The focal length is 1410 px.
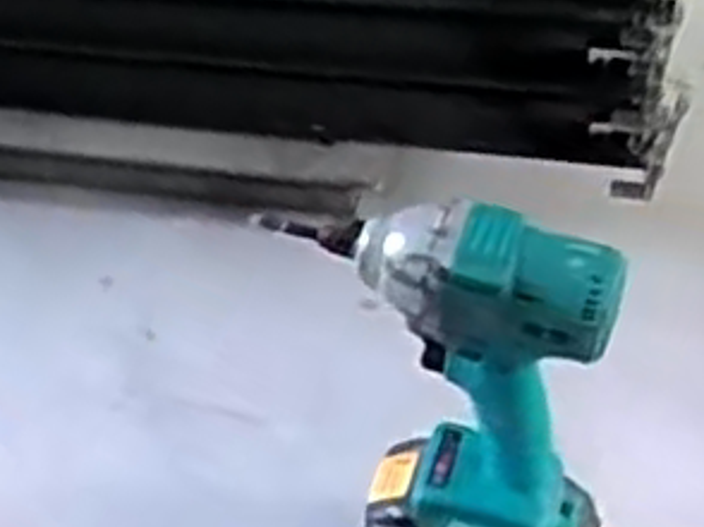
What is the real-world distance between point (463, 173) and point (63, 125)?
0.310m

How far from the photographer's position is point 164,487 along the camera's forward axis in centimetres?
89.2

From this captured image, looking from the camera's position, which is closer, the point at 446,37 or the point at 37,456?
the point at 37,456

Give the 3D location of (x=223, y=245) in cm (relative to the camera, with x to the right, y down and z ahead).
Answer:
(-9.9, -1.4, 108.6)

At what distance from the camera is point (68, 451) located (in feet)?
3.044

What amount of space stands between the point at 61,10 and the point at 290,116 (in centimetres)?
19.6

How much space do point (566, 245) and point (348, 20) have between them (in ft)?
1.338

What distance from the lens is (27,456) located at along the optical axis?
0.924 metres

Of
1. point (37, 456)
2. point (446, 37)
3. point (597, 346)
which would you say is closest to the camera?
point (597, 346)

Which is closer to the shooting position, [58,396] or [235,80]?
[58,396]

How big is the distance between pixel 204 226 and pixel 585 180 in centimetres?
29.1

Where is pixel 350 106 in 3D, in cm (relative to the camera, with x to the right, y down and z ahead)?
(-0.1, -11.9, 107.2)

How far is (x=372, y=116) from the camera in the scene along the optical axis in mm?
1076

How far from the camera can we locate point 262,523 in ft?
2.875

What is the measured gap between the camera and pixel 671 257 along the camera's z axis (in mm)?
1050

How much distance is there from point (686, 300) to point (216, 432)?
0.345 metres

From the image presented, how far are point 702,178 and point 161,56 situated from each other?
0.432 m

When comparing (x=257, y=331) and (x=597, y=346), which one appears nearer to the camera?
(x=597, y=346)

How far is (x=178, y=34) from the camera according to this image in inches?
42.11

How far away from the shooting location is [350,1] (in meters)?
1.019

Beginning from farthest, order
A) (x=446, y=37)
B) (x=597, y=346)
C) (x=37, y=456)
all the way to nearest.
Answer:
(x=446, y=37) → (x=37, y=456) → (x=597, y=346)

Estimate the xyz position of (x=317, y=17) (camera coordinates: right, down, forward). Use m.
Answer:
(-0.025, -0.182, 1.040)

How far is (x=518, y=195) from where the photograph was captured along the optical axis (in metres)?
1.084
